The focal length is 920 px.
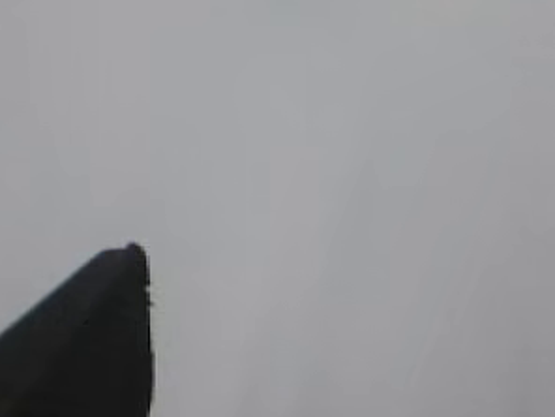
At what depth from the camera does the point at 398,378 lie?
0.350 metres

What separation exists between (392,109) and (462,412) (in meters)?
0.137

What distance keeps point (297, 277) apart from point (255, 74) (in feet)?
0.343

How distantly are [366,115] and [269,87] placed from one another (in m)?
0.047

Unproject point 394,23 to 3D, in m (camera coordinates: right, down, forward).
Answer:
(0.056, -0.089, 0.437)

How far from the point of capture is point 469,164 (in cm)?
39.4

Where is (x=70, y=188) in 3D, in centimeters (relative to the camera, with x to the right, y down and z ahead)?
(-8.5, -0.9, 40.1)

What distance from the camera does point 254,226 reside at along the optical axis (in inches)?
15.19

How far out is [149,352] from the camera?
0.123 metres

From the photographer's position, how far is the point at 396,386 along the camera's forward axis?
0.349 m

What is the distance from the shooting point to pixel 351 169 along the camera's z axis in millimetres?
397

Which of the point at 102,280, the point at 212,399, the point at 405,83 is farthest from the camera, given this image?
the point at 405,83

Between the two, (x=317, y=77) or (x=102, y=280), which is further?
(x=317, y=77)

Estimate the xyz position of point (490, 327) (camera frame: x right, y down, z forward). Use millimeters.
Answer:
(82, 46, 357)

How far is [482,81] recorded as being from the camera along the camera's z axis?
1.365 ft

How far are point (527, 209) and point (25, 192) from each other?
0.209 meters

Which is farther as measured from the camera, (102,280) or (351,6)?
(351,6)

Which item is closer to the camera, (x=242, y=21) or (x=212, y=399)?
(x=212, y=399)

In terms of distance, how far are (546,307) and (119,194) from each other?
0.180 m

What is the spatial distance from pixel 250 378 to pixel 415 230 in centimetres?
8.8

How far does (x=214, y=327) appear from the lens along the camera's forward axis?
14.39 inches

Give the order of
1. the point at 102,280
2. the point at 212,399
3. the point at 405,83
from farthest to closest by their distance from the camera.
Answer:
the point at 405,83 → the point at 212,399 → the point at 102,280

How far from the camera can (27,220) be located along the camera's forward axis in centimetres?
39.4
